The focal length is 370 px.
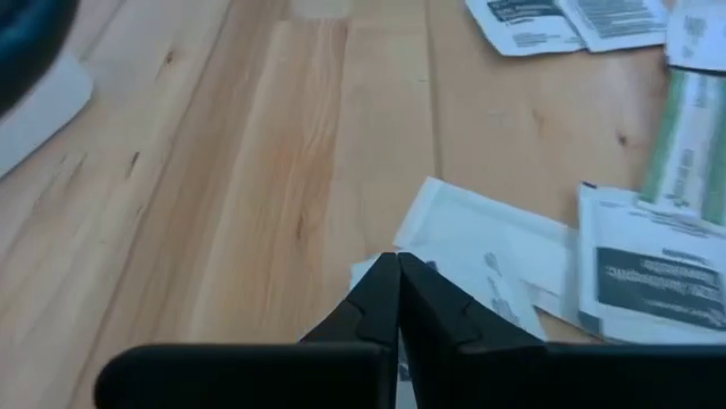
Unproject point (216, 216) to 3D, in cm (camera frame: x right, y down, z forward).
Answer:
(-6.1, 0.3, 15.1)

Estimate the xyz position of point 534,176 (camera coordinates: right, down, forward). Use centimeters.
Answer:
(6.8, -1.3, 14.7)

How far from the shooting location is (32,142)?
175mm

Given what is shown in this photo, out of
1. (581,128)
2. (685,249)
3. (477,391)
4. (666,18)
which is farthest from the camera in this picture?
(666,18)

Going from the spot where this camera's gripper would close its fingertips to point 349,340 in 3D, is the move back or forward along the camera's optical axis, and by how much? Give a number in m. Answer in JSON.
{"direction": "back", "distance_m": 0.051}

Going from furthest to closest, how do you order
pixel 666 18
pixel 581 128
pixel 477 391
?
pixel 666 18, pixel 581 128, pixel 477 391

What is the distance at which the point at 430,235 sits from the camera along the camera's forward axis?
0.137 metres

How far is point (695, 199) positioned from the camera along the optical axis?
0.135 m

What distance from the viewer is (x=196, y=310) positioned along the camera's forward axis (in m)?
0.130

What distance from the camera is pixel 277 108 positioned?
181 millimetres

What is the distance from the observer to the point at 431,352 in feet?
0.234

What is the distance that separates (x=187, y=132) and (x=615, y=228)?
0.188 meters

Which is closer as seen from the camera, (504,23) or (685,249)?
(685,249)

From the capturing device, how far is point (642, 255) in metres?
0.125

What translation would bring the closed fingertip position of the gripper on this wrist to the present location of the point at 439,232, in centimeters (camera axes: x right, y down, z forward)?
(1.8, -1.0, 2.8)

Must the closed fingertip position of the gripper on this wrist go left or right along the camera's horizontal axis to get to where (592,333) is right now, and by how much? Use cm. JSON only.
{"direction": "right", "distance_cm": 6.0}

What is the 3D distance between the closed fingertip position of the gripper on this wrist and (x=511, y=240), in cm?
4.9

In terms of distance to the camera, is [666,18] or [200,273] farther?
[666,18]

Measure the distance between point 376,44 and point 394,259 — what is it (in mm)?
142

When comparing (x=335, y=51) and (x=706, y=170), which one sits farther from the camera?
(x=335, y=51)

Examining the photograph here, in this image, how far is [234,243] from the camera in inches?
5.64

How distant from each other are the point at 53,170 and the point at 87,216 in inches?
1.52

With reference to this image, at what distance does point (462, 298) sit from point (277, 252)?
83 millimetres

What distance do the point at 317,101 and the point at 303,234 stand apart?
2.88 inches

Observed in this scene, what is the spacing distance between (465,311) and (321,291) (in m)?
0.071

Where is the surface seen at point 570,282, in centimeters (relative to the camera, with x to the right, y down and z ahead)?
(6.8, 2.5, 12.2)

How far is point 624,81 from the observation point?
17.0 cm
